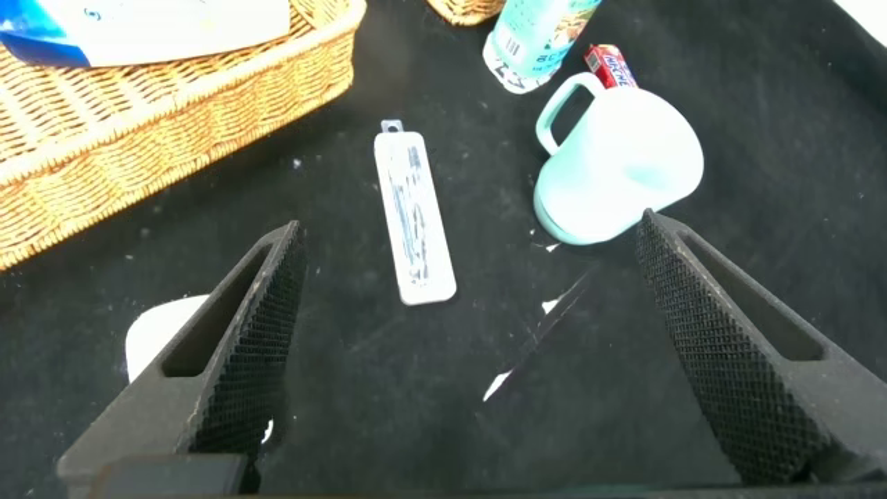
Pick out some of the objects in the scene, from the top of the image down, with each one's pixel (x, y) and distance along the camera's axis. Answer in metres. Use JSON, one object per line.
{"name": "light blue bottle", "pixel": [530, 40], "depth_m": 0.344}
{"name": "red candy packet", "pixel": [606, 61], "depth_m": 0.404}
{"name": "wicker basket", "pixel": [79, 147], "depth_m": 0.213}
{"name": "light blue mug", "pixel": [632, 151], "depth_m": 0.312}
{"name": "white plastic thermometer", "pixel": [422, 261], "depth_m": 0.302}
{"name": "white plastic object", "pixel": [148, 334], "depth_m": 0.226}

